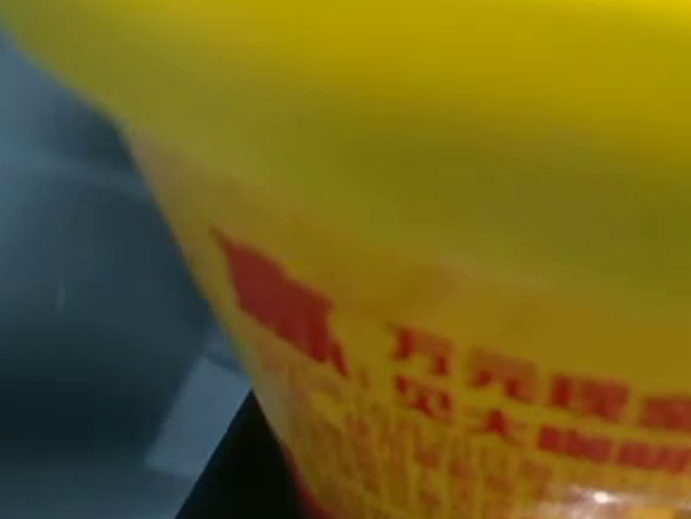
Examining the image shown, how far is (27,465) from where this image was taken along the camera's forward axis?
0.862ft

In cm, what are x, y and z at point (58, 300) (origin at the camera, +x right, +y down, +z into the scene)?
(-10.3, 1.6, 30.7)

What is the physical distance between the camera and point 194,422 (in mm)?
273

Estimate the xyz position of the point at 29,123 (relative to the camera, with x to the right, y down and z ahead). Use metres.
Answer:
(-0.135, -0.059, 0.369)

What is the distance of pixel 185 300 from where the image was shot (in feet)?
1.01

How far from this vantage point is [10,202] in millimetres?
338

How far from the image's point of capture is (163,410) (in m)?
0.28

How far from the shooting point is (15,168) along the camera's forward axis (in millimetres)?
350

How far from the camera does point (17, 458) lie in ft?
0.87

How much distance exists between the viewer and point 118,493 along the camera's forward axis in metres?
0.26

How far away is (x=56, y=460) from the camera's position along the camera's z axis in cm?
26.4

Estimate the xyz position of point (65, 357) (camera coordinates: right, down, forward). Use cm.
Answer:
(-9.6, 3.5, 29.1)
